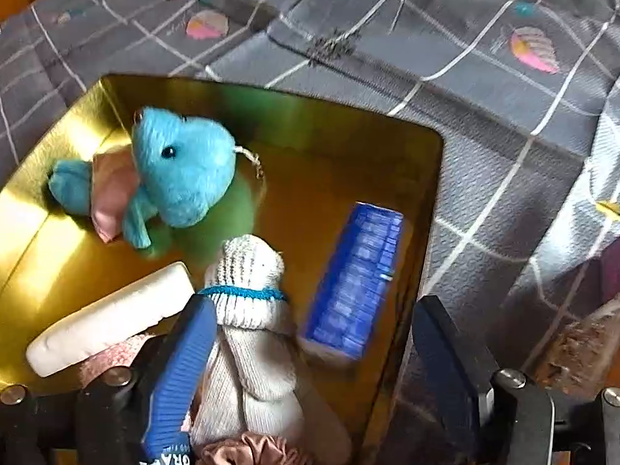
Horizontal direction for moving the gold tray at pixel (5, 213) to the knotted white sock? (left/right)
right
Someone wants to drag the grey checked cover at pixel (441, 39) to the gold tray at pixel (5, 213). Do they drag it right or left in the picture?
left
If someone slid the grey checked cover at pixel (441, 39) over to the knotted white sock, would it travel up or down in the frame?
down
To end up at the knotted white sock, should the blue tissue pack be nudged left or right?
left
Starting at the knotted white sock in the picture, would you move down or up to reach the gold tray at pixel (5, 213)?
up
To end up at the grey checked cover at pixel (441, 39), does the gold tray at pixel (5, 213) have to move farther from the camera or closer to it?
farther
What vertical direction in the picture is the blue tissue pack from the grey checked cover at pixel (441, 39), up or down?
down
